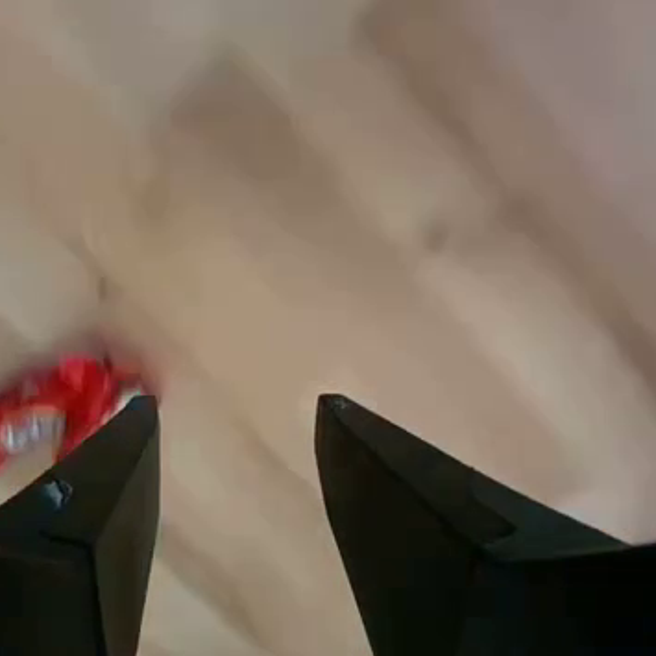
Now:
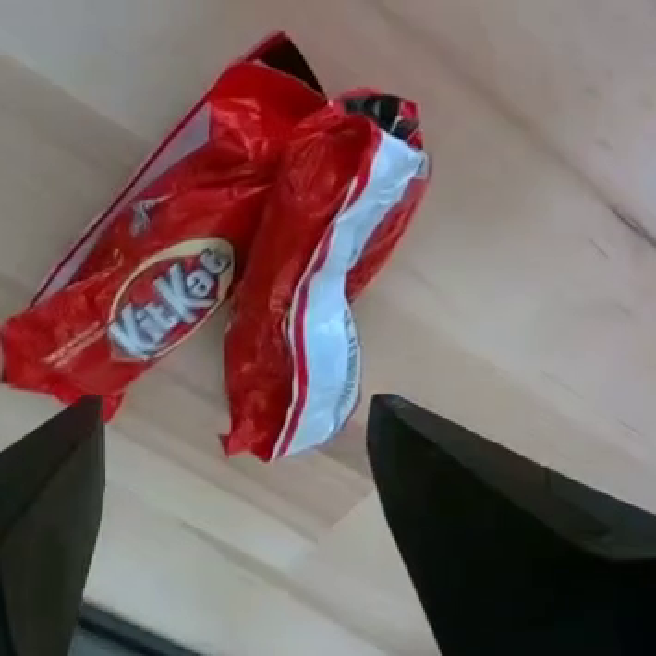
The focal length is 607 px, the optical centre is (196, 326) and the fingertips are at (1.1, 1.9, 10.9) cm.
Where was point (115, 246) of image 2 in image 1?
[12, 397]
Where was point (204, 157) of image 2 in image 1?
[58, 377]
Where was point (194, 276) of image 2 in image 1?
[44, 421]
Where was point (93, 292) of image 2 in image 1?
out of view
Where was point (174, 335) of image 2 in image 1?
[30, 444]
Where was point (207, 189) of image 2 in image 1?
[57, 391]
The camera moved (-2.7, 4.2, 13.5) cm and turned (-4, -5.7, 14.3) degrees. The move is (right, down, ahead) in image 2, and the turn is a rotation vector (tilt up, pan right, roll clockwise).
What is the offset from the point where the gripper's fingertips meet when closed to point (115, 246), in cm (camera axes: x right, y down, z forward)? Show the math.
Same point in image 1: (12, 397)
Lens distortion: small
With the camera's turn undone = (12, 397) rotated by (4, 5.7, -14.3) degrees = (94, 388)
Shift in y = 388 − 246 = 142 px
Pixels from centre = 388 − 326 = 62 px
Depth = (focal length × move down − pixels from centre × move ahead) / shift = (607 × 4.2 − 62 × 13.5) / 142 = (2549.4 − 837) / 142 = 1712.4 / 142 = 12.1 cm
Right of the camera = (x − centre x) × depth / focal length = (115 − 196) × 12.1 / 607 = -1.6 cm
Down from the camera = (y − centre y) × depth / focal length = (246 − 326) × 12.1 / 607 = -1.6 cm
From the fingertips = (right, down, depth) − fingertips = (-1.6, -1.6, 12.1) − (1.1, 1.9, 10.9) = (-2.7, -3.5, 1.2) cm
Is that point where the fingertips would close? no
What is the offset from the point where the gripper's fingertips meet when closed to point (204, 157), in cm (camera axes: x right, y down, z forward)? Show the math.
Same point in image 1: (58, 377)
Lens distortion: small
With the camera's turn undone = (58, 377) rotated by (4, 5.7, -14.3) degrees = (131, 359)
Shift in y = 359 − 157 = 202 px
Pixels from centre = 359 − 326 = 33 px
Depth = (focal length × move down − pixels from centre × move ahead) / shift = (607 × 4.2 − 33 × 13.5) / 202 = (2549.4 − 445.5) / 202 = 2103.9 / 202 = 10.4 cm
Right of the camera = (x − centre x) × depth / focal length = (204 − 196) × 10.4 / 607 = 0.1 cm
Down from the camera = (y − centre y) × depth / focal length = (157 − 326) × 10.4 / 607 = -2.9 cm
From the fingertips = (right, down, depth) − fingertips = (0.1, -2.9, 10.4) − (1.1, 1.9, 10.9) = (-1.0, -4.8, -0.5) cm
Is that point where the fingertips would close? no
